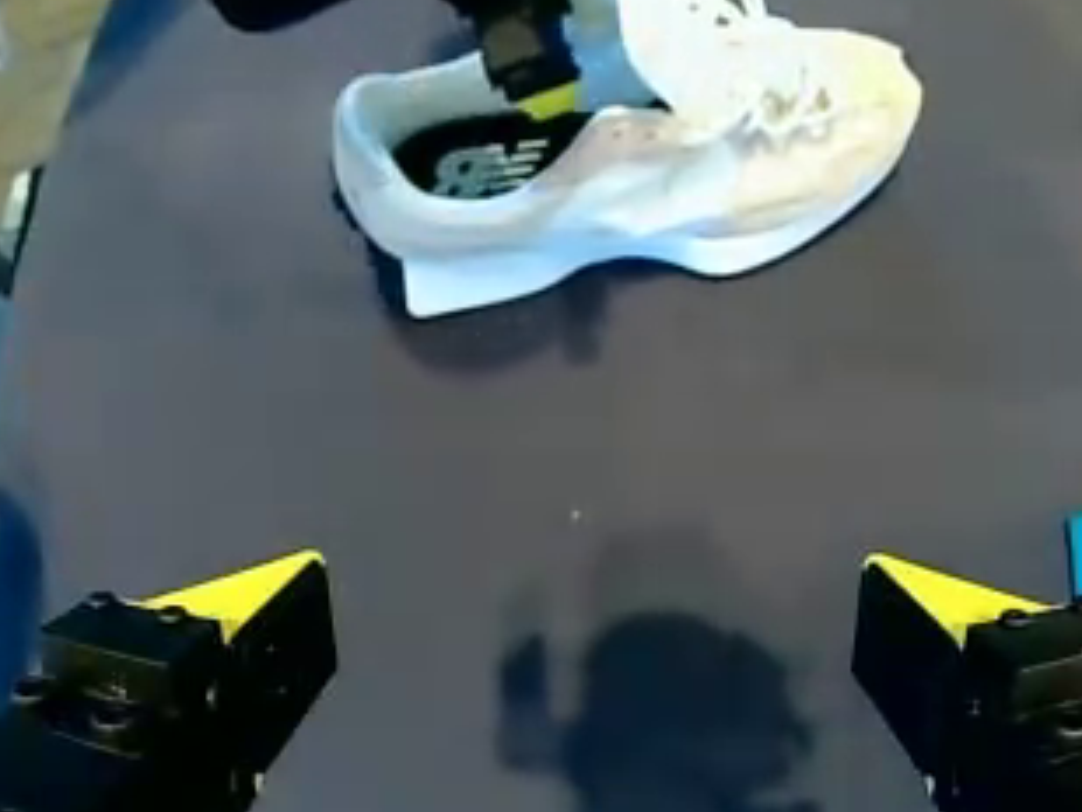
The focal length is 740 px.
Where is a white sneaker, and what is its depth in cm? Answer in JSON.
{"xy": [775, 131], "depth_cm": 30.9}
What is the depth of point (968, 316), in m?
0.34
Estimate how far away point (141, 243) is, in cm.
40.5
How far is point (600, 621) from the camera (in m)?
0.31
